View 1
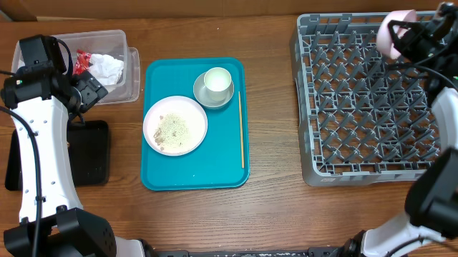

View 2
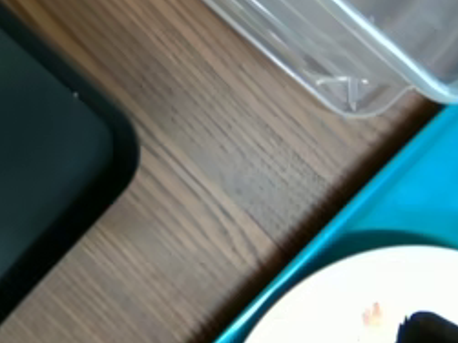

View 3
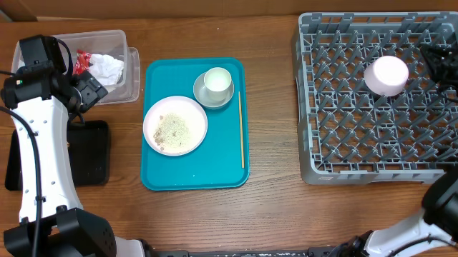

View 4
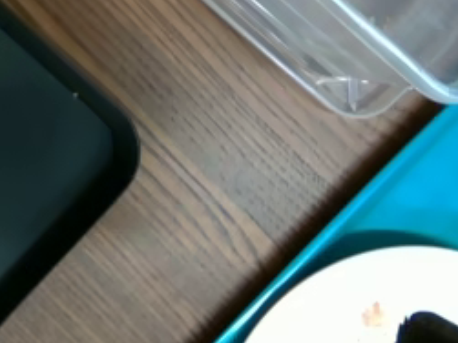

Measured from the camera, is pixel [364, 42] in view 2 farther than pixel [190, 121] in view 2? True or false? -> false
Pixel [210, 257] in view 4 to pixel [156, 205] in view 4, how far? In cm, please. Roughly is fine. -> roughly 4 cm
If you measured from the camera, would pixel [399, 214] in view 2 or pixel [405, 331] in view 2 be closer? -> pixel [405, 331] in view 2
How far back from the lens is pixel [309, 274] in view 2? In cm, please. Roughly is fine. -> roughly 32 cm
